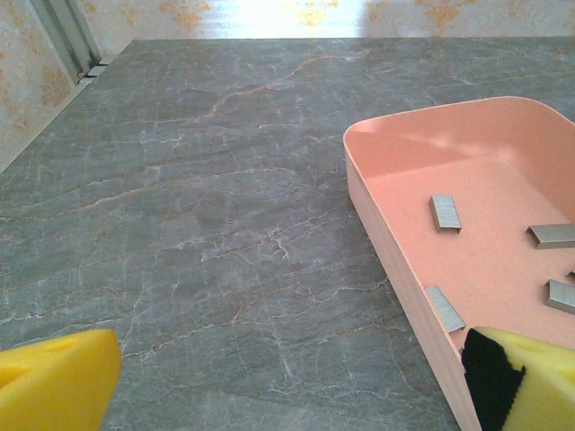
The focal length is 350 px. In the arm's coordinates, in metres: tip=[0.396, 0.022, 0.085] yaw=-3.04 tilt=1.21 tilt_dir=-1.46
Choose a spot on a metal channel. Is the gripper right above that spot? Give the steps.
Metal channel: at (444, 211)
Spot straight below the gripper: (293, 420)
Offset right in the picture ≈ 0.091 m
Offset up in the picture ≈ 0.108 m
Picture right, in the arm's axes = (cos(yaw), sin(yaw)) = (cos(-3.04), sin(-3.04)) = (-0.995, -0.101)
Picture up, in the arm's axes = (-sin(yaw), cos(yaw)) = (0.101, -0.995)
Move = offset right × picture right + offset up × picture up = 0.091 × (-0.995, -0.101) + 0.108 × (0.101, -0.995) = (-0.080, -0.117) m
Target = tip + move = (0.396, 0.022) + (-0.080, -0.117) = (0.316, -0.095) m
Length of the move = √((-0.080)² + (-0.117)²) = 0.142 m
Lined up (within 0.02 m)? 0.142 ≥ 0.02, so no
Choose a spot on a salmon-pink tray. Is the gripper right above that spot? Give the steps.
Salmon-pink tray: at (498, 153)
Spot straight below the gripper: (293, 420)
Offset right in the picture ≈ 0.143 m
Offset up in the picture ≈ 0.160 m
Picture right, in the arm's axes = (cos(yaw), sin(yaw)) = (cos(-3.04), sin(-3.04)) = (-0.995, -0.101)
Picture up, in the arm's axes = (-sin(yaw), cos(yaw)) = (0.101, -0.995)
Move = offset right × picture right + offset up × picture up = 0.143 × (-0.995, -0.101) + 0.160 × (0.101, -0.995) = (-0.126, -0.174) m
Target = tip + move = (0.396, 0.022) + (-0.126, -0.174) = (0.270, -0.152) m
Length of the move = √((-0.126)² + (-0.174)²) = 0.215 m
Lined up (within 0.02 m)? 0.215 ≥ 0.02, so no
